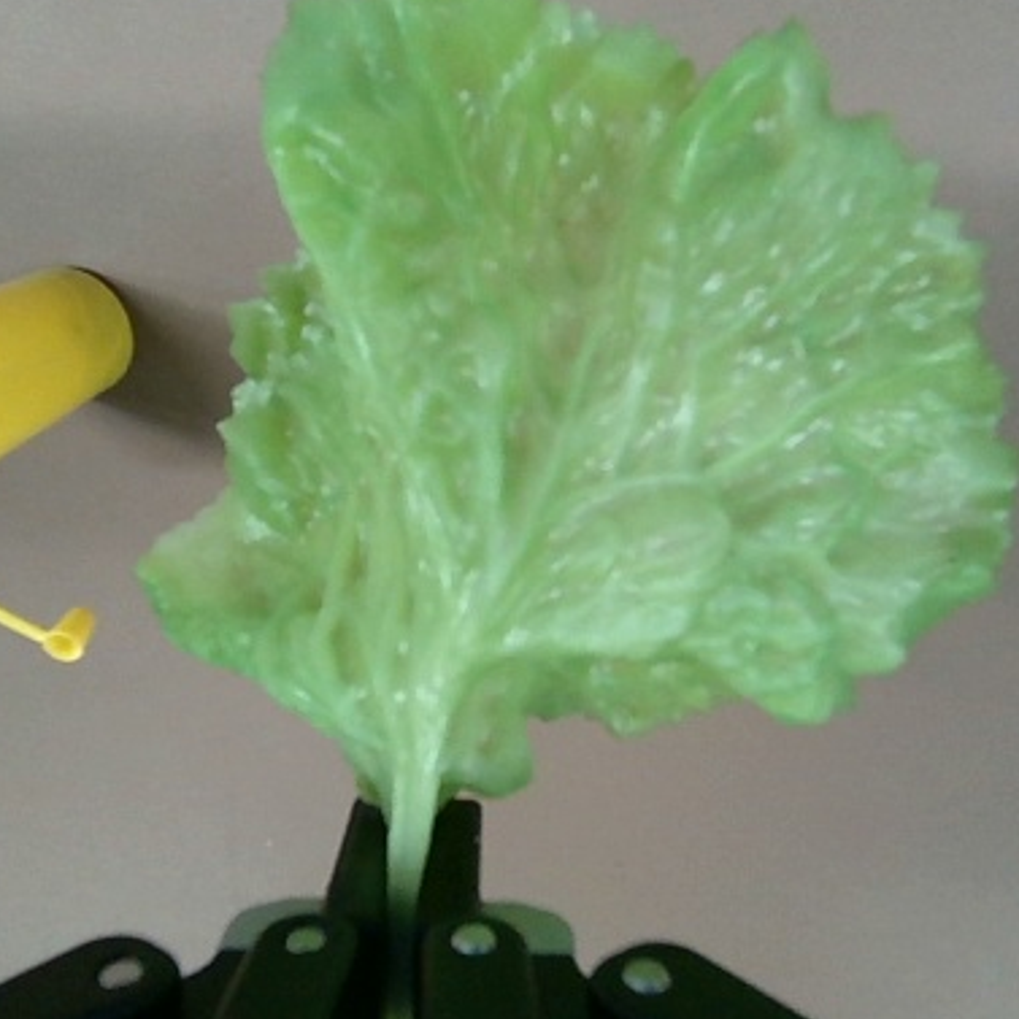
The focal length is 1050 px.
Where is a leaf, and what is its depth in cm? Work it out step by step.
Pixel: (590, 425)
Edge pixels: (266, 73), (827, 721)
Apparent span = √((827 - 266)² + (721 - 73)²) = 857 px
True span ≈ 11.4 cm
Depth = focal length × true span / apparent span = 1050 × 11.4 / 857 = 14.0 cm
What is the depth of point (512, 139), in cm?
12.5
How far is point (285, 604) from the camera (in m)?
0.149
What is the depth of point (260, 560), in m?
0.152
